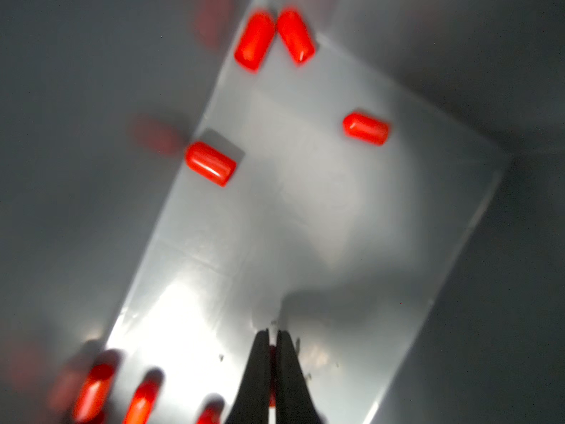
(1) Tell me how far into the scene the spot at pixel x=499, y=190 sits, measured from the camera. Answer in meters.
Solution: 0.110 m
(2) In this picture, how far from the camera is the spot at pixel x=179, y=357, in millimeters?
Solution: 106 mm
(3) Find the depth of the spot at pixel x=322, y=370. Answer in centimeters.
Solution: 11.2 cm
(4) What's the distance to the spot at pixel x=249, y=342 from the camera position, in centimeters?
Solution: 10.7 cm
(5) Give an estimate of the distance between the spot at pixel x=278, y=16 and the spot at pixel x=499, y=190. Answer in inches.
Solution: 4.6 in
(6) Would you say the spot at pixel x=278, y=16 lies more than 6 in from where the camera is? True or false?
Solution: false
